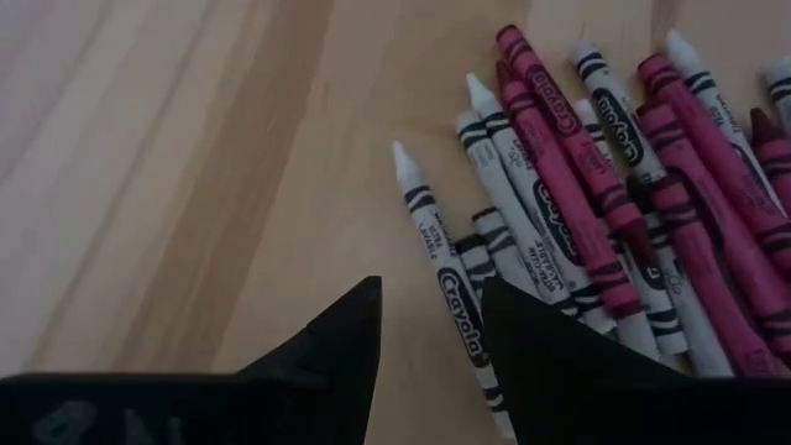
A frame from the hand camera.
Prompt: Which should be considered closer to the gripper's fingertips, the silvery-grey crayon @ (x=422, y=204) or the maroon-red crayon @ (x=608, y=190)?
Response: silvery-grey crayon

Prompt: Along the horizontal axis of the image, is the pink crayon @ (x=768, y=223) left or right of the silvery-grey crayon @ (x=422, y=204)?
Response: right

